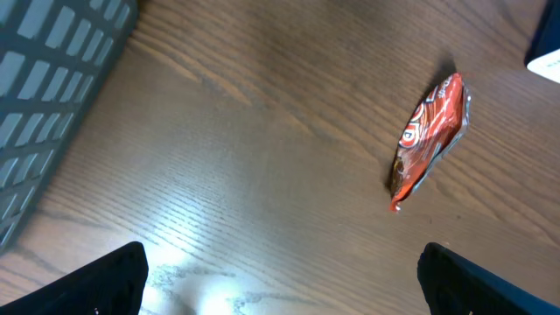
Up or down, going by the wrist camera, to point the end effector at the grey basket at x=63, y=35?
Answer: Up
Exercise: find the lateral displacement from the fingertips to the grey basket at x=63, y=35. In metres, please. Round it.
Answer: Left by 0.14 m
Along the direction of approach, how far does the grey basket at x=63, y=35 lie ahead of the tips (metres)? Round it.
Answer: Approx. 0.13 m
